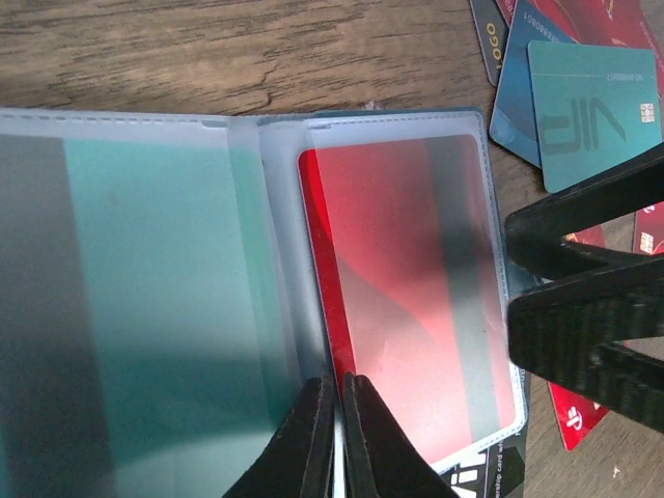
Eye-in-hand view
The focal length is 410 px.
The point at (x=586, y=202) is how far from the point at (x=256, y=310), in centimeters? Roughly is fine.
9
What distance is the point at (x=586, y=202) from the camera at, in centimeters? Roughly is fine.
10
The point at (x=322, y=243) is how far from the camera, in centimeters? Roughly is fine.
9
